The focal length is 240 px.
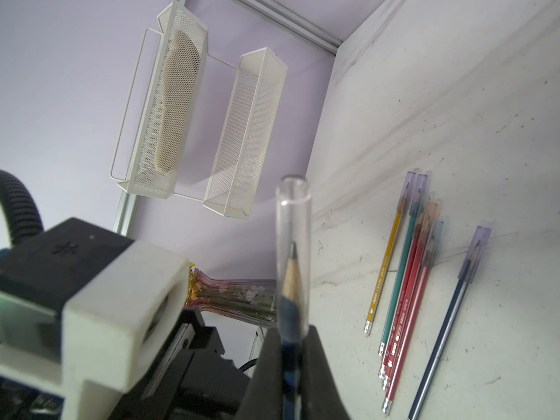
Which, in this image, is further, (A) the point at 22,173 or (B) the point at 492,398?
(A) the point at 22,173

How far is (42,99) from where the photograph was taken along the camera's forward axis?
50.1 centimetres

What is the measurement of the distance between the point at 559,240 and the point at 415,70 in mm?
262

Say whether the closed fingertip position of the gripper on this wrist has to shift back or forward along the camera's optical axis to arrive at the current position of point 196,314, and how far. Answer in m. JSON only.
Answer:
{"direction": "forward", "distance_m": 0.062}

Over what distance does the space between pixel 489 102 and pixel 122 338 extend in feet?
1.038

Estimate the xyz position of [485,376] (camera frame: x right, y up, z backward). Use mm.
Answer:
(160, -120, -178)

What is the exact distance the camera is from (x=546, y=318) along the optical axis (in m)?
0.153

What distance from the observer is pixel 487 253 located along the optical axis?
194 mm

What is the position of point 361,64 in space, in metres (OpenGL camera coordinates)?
(0.169, 0.281, -0.475)

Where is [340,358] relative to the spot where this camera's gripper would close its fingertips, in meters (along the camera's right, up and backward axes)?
(0.083, -0.149, -0.242)

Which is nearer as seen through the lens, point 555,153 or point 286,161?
point 555,153

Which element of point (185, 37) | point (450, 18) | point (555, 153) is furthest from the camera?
point (185, 37)

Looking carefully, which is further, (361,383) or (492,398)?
(361,383)

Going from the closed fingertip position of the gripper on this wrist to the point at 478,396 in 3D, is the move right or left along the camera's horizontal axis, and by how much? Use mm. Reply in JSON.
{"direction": "right", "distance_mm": 150}

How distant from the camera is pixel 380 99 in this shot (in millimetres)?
386

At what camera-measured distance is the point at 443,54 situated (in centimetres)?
28.1

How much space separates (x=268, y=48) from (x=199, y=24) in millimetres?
135

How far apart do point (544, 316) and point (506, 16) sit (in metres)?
0.257

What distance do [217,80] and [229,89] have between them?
0.032 m

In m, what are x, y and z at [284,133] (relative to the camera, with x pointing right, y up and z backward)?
(0.013, 0.198, -0.648)

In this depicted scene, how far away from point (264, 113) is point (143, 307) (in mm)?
473

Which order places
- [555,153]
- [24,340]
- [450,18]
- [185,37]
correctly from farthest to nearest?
[185,37], [450,18], [555,153], [24,340]

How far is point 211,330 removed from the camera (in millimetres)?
164

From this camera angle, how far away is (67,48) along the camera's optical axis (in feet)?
1.642

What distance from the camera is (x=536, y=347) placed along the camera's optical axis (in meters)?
0.156

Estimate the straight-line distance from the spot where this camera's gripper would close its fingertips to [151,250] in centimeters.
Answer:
6.2

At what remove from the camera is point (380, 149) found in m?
0.356
